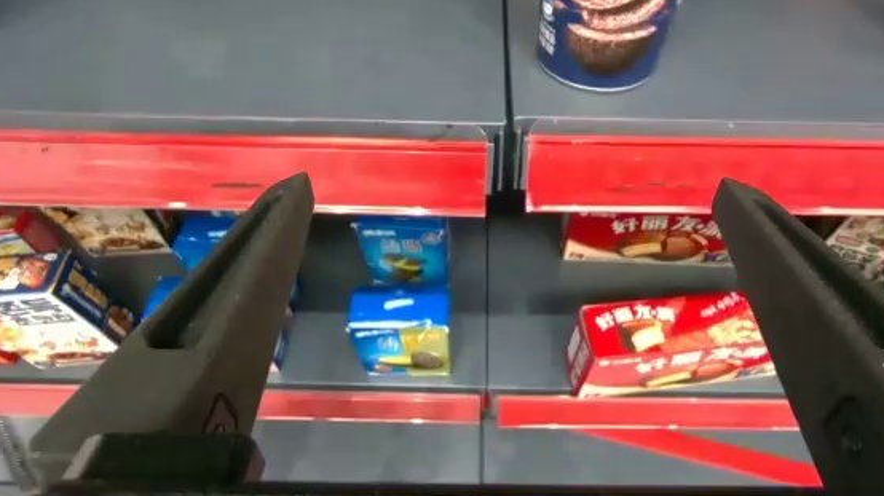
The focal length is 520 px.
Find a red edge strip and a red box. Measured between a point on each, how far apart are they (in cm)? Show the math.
Red edge strip: at (110, 169), depth ~ 26.1 cm
Red box: at (653, 343), depth ~ 47.8 cm
Offset in the image plane ~ 37.4 cm
Depth offset = 47.8 - 26.1 = 21.7 cm
Total distance = sqrt(offset in the image plane**2 + depth offset**2) = sqrt(37.4**2 + 21.7**2) = 43.2 cm
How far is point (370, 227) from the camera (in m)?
0.526
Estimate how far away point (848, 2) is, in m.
0.306
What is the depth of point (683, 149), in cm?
24.9
